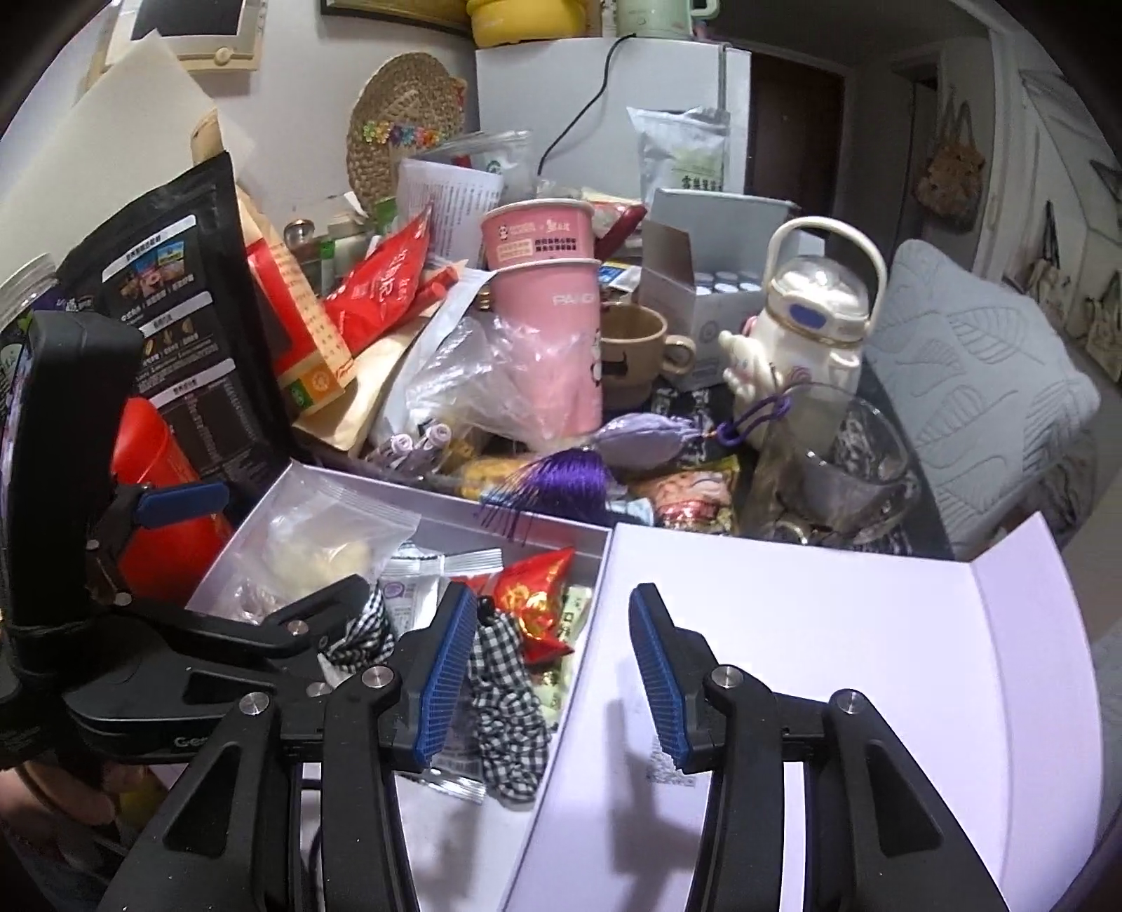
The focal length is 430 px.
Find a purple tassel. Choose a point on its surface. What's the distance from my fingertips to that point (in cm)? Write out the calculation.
Where the fingertips would meet: pixel (555, 597), depth ≈ 12.9 cm
Purple tassel: pixel (566, 483), depth ≈ 22.3 cm
Ahead = object depth - fingertip depth = 22.3 - 12.9 = 9.4 cm
Right of the fingertips ≈ 0.7 cm
Down from the fingertips ≈ -3.4 cm
Distance = √(ahead² + right² + down²) = √(9.4² + 0.7² + (-3.4)²) = 10.0 cm
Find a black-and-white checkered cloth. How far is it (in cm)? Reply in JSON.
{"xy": [512, 732], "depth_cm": 16.6}
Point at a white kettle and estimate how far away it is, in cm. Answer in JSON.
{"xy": [812, 327], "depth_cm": 23.9}
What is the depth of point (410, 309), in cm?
29.3
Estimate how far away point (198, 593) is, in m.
0.185
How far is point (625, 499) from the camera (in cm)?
22.9
